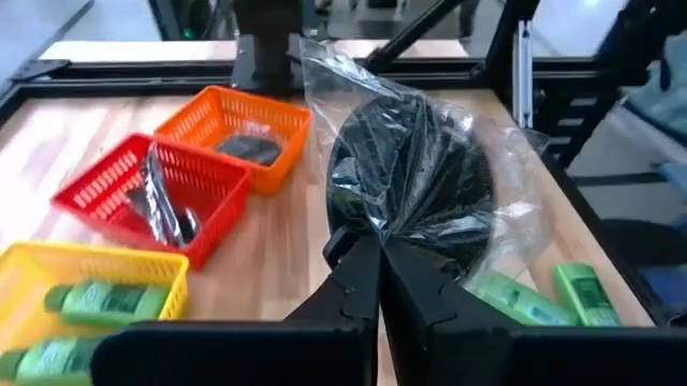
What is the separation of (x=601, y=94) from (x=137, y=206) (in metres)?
0.777

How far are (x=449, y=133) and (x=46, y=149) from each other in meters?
0.550

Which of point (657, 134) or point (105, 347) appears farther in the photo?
point (657, 134)

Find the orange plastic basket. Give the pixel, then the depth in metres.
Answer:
(237, 135), 0.446 metres

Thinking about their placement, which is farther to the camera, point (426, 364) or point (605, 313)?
point (605, 313)

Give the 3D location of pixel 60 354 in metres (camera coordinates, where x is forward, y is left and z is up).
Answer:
(0.262, 0.216, -0.120)

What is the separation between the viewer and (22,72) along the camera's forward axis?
0.539 metres

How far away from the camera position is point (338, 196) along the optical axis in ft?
0.362

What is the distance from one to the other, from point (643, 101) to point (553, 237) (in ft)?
8.233

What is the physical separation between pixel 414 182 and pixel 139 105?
1.827 ft

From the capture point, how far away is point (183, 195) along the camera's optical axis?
0.405 metres

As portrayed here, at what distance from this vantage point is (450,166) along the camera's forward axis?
12.2 cm

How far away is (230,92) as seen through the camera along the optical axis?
1.501 ft

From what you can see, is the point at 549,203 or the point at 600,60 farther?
the point at 600,60

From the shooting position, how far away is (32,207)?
39.2cm

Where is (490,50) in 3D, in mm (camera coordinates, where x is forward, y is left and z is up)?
(575, -241, 243)

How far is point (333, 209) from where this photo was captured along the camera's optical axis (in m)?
0.113

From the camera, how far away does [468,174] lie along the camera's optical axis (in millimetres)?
124
